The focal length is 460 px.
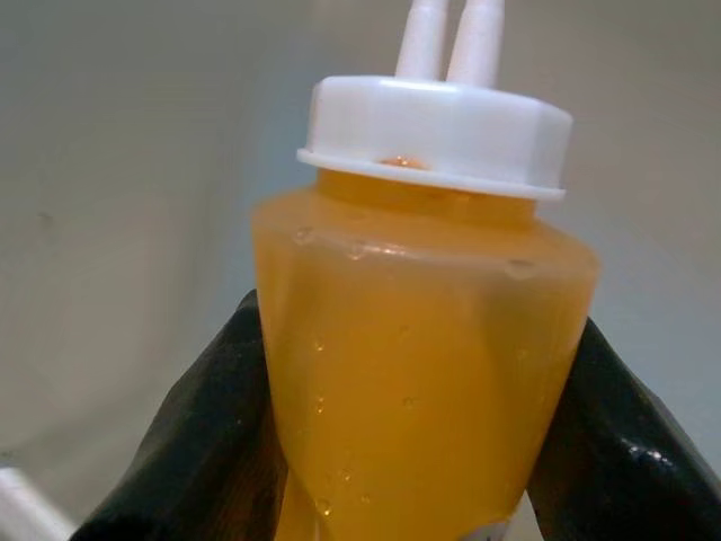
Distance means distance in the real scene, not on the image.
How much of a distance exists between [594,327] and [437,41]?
50 millimetres

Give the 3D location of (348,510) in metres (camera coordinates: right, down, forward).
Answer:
(-0.002, 0.034, 0.064)

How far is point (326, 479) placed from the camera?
0.063 metres

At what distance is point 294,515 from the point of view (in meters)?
0.068

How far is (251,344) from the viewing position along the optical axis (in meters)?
0.065

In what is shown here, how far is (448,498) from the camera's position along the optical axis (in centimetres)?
6.3

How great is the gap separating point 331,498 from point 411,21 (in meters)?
0.071

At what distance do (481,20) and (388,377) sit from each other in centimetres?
5.4

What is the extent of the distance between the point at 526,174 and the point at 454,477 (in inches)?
1.69

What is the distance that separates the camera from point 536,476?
0.226 feet

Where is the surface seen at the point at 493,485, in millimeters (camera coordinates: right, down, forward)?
(19, 31, 63)

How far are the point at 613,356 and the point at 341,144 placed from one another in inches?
1.91

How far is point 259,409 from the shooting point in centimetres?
6.0

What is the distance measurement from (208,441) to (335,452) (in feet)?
0.055

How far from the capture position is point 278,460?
6.5 centimetres

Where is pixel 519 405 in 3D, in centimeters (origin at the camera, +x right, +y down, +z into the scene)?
(2.1, 1.9, 6.0)

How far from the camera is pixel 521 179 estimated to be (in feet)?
0.204

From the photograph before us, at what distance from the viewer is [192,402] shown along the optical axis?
5.8 cm
